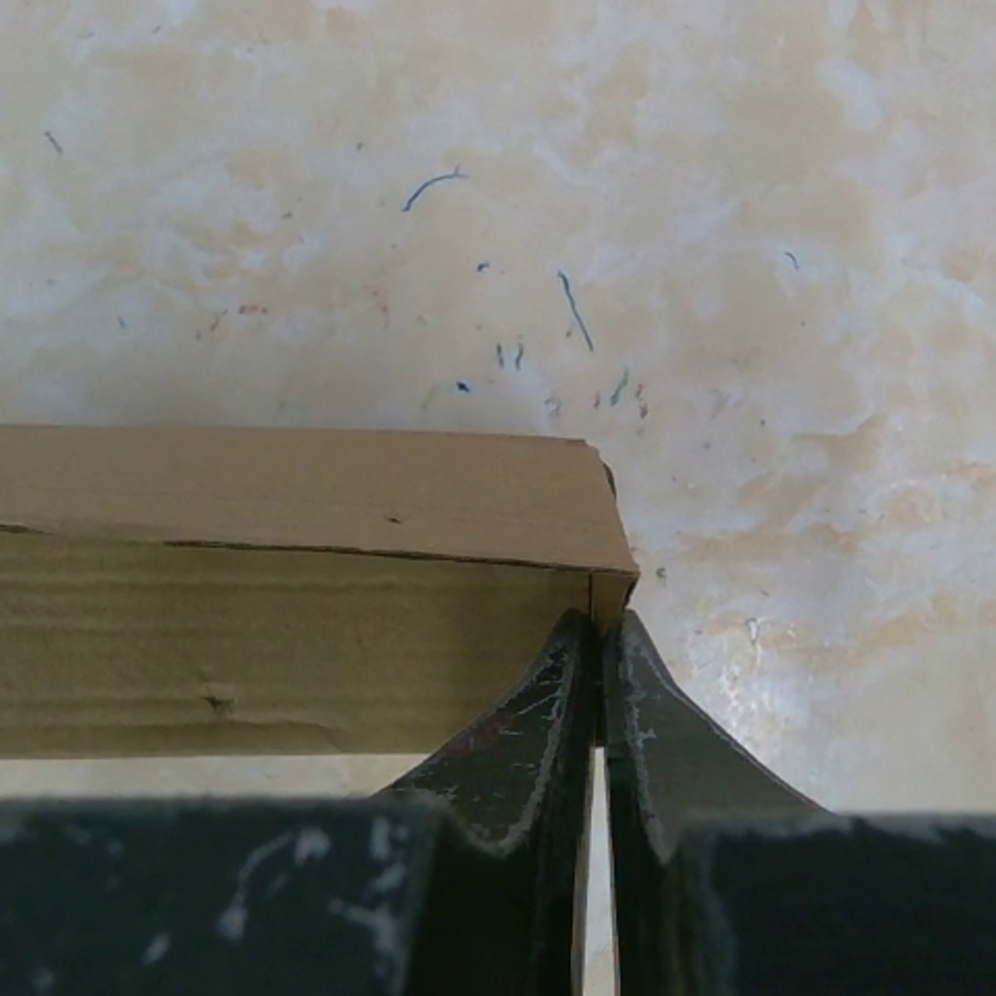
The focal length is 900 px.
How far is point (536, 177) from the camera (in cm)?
26.0
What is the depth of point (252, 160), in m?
0.252
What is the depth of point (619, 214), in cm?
26.1
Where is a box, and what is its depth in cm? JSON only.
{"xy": [40, 590], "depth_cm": 14.7}
